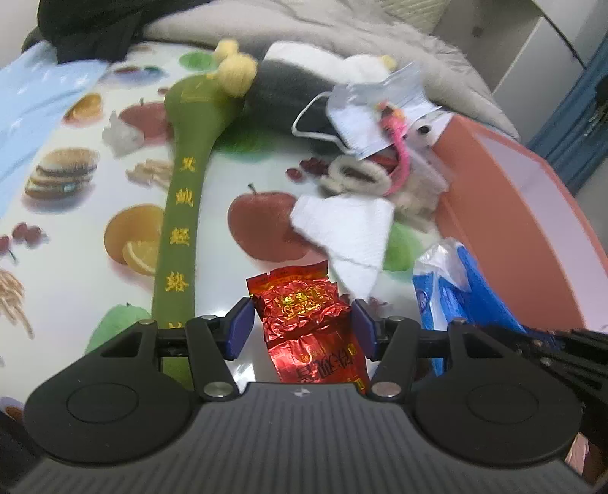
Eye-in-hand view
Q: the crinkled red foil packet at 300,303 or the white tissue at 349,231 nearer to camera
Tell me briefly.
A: The crinkled red foil packet is closer.
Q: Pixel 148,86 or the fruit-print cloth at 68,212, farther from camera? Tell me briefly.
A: Pixel 148,86 is the more distant one.
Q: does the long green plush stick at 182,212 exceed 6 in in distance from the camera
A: yep
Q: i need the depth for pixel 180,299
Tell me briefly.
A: It's about 6.9 in away.
